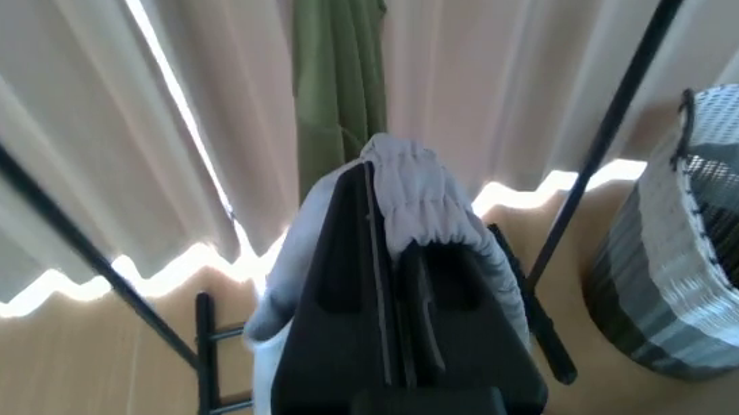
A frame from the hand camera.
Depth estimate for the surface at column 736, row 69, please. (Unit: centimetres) Roughly 86.1 cm.
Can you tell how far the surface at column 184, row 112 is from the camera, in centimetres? Roughly 69.3 cm.
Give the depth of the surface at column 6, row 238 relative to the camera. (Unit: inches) Maybe 33.3 in.
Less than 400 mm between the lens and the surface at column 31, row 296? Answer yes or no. No.
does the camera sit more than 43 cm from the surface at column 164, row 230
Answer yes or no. Yes.
